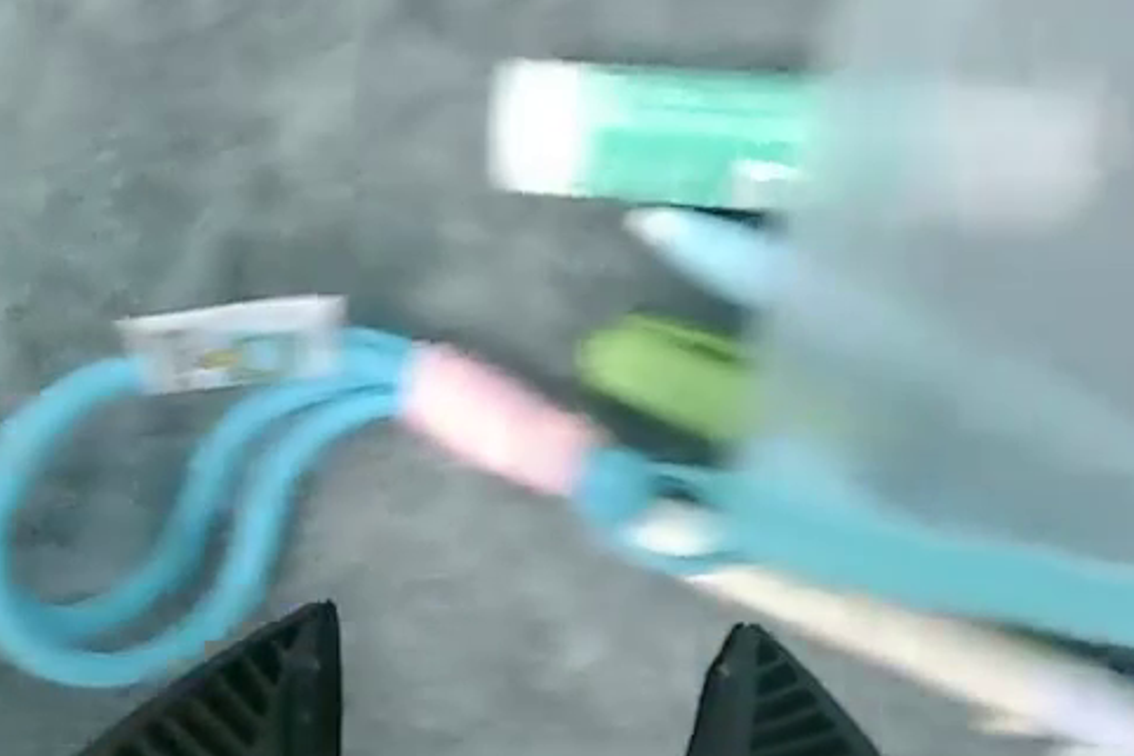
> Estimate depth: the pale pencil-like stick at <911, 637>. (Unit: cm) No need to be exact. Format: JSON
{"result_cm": 17}
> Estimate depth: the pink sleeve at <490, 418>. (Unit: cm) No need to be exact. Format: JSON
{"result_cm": 18}
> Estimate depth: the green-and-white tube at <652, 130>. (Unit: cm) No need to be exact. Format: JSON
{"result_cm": 17}
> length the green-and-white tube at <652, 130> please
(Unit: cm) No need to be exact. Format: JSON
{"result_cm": 5}
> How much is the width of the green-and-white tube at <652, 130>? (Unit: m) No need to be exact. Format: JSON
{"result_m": 0.02}
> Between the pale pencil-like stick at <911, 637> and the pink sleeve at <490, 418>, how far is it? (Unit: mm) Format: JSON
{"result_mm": 76}
